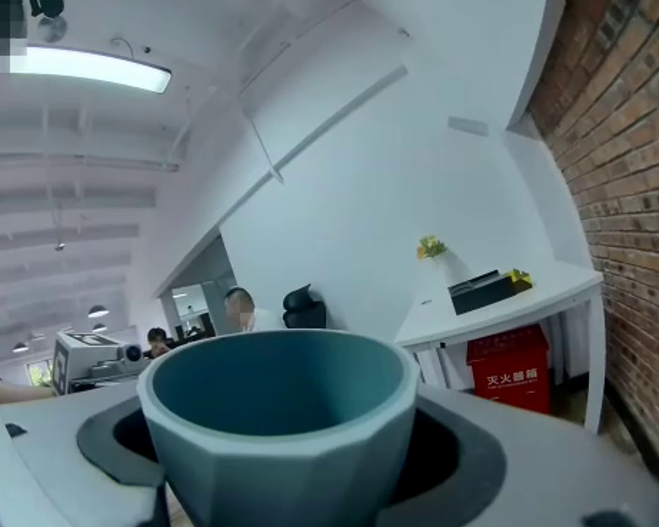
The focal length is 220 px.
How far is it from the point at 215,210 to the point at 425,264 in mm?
2056

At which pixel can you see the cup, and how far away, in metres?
(282, 446), 0.043 metres

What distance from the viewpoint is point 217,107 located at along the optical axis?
1.842 metres

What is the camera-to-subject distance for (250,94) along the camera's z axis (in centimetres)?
163.5

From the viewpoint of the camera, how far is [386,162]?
4.258ft

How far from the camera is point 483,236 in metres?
1.112

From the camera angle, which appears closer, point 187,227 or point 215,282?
point 187,227

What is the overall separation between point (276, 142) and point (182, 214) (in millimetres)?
1841

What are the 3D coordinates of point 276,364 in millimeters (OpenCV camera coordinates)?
(-25, 51, 100)

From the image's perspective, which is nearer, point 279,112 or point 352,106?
point 352,106

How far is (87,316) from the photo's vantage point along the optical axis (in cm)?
329.1

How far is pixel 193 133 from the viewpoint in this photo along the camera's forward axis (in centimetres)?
210.5

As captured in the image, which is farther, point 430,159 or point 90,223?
point 90,223

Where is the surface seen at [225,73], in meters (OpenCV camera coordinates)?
(-0.918, -1.884, 1.532)

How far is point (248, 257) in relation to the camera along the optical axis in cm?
201.4

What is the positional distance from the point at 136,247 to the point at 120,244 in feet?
1.262

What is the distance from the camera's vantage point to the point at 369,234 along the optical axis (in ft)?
4.673

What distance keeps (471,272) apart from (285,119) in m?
1.688
